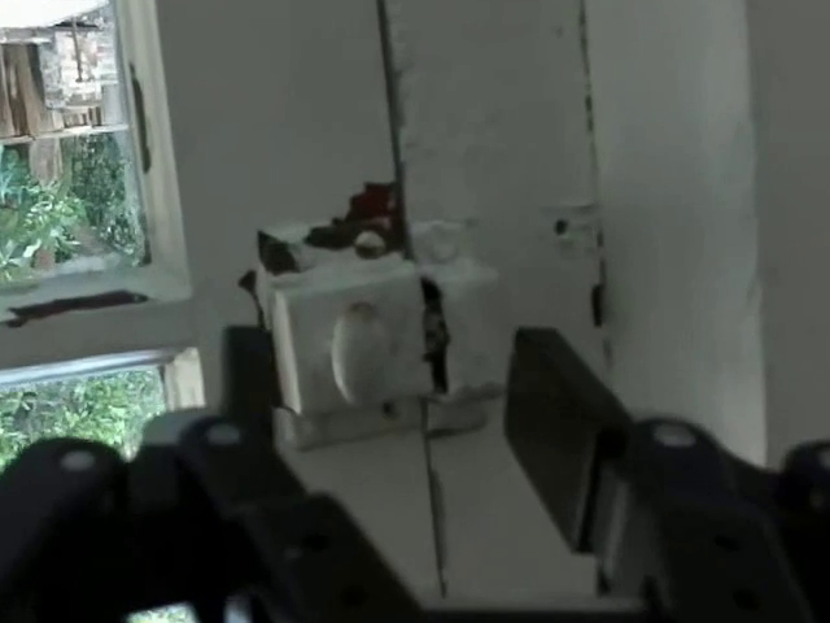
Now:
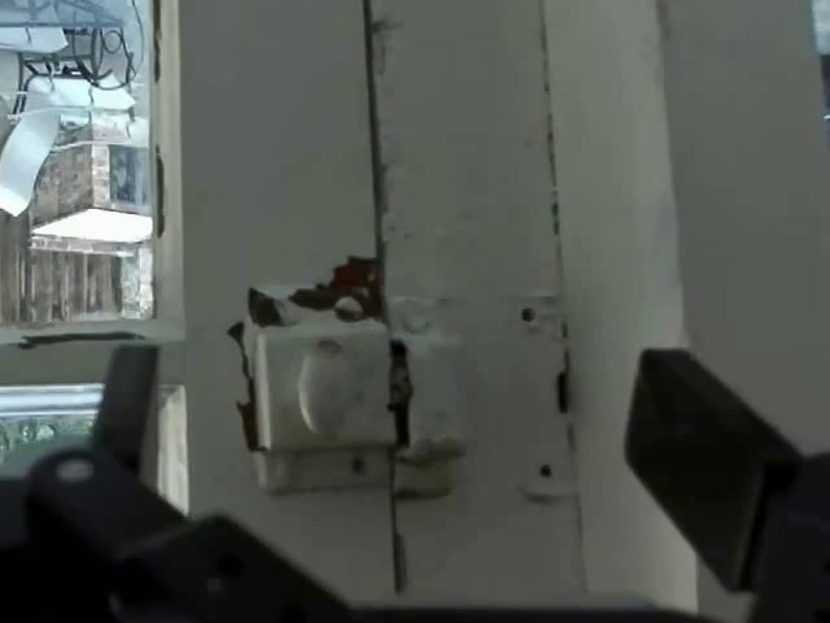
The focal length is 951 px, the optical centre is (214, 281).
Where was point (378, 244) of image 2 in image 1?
[396, 165]
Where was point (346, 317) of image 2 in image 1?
[367, 254]
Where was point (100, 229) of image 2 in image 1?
[12, 16]
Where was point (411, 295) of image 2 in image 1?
[436, 219]
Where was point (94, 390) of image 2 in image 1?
[97, 362]
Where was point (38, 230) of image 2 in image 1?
out of view
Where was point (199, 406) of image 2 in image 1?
[214, 367]
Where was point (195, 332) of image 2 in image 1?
[202, 288]
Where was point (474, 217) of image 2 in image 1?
[500, 122]
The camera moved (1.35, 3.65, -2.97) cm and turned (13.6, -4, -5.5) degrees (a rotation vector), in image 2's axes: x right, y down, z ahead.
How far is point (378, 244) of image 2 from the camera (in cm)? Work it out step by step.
Match in image 1: (396, 165)
Lens distortion: small
Corrected for the turn = (396, 165) rotated by (-13.6, 4, 5.5) degrees = (466, 413)
Parallax in y = 413 − 244 = 169 px
Pixels from centre = 413 − 281 = 132 px
Depth = (focal length × move down − pixels from centre × move ahead) / parallax = (951 × 3.65 − 132 × (-2.97)) / 169 = (3471.15 − (-392.04)) / 169 = 3863.19 / 169 = 22.9 cm
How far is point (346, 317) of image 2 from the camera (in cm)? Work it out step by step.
Match in image 1: (367, 254)
Lens distortion: small
Corrected for the turn = (367, 254) rotated by (-13.6, 4, 5.5) degrees = (432, 503)
Parallax in y = 503 − 317 = 186 px
Pixels from centre = 503 − 281 = 222 px
Depth = (focal length × move down − pixels from centre × move ahead) / parallax = (951 × 3.65 − 222 × (-2.97)) / 186 = (3471.15 − (-659.34)) / 186 = 4130.49 / 186 = 22.2 cm
